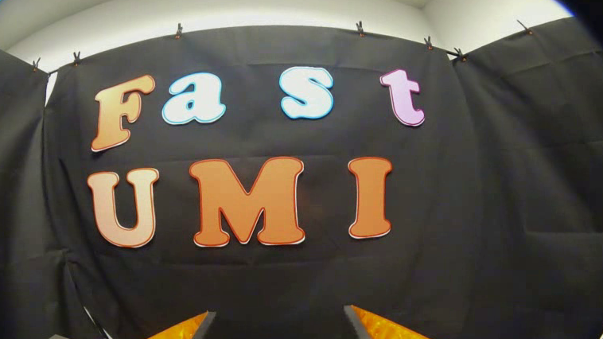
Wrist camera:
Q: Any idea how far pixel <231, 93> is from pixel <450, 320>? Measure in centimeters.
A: It's about 148.9 cm.
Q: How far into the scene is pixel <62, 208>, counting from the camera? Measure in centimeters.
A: Roughly 68.3 cm from the viewpoint.
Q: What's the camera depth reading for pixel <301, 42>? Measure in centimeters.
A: Estimated at 100.9 cm.
